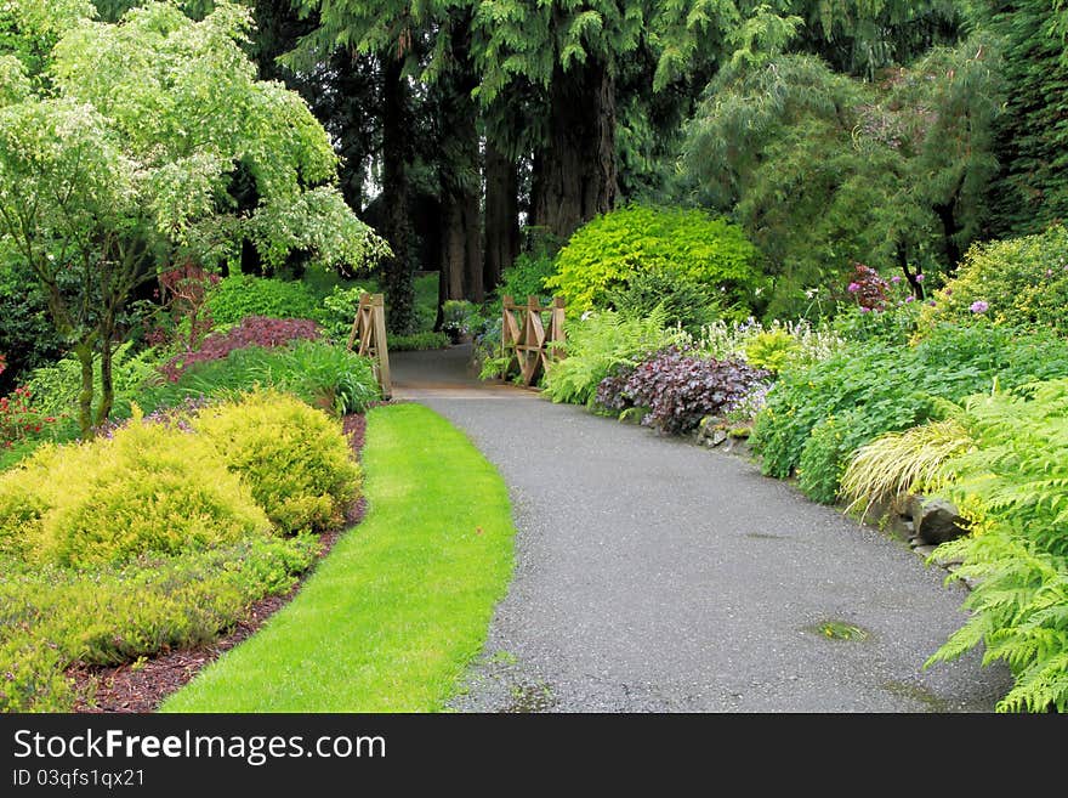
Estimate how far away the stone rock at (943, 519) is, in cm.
584.0
